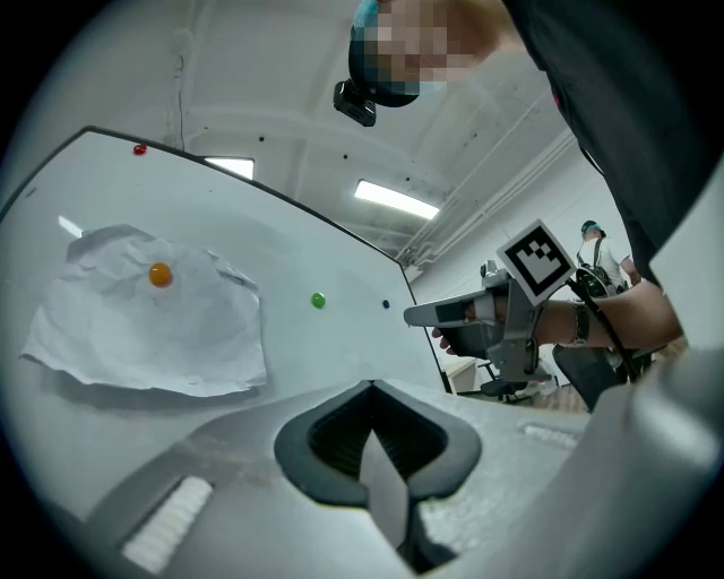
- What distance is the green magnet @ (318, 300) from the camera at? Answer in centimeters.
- Around 33.5 centimeters.
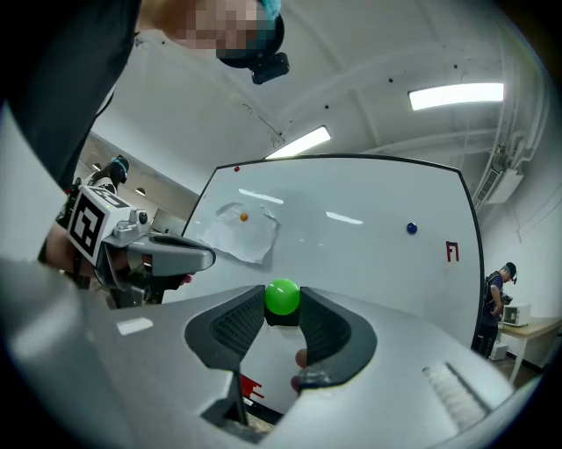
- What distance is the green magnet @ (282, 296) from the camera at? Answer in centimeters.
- Around 10.5 centimeters.
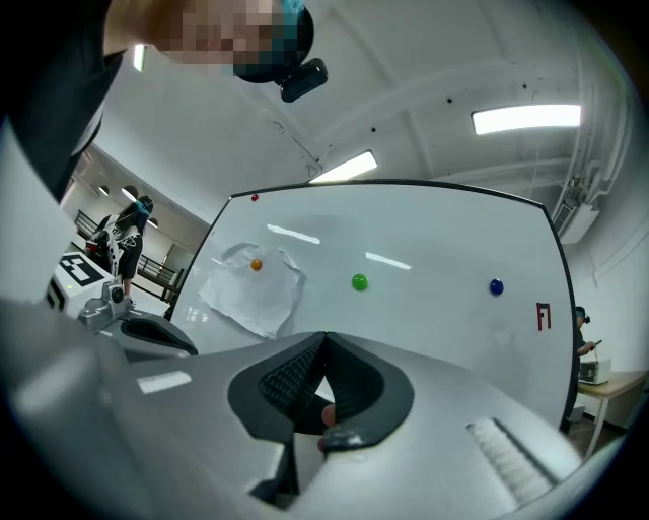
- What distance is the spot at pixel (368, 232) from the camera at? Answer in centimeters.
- Around 32.8 centimeters.
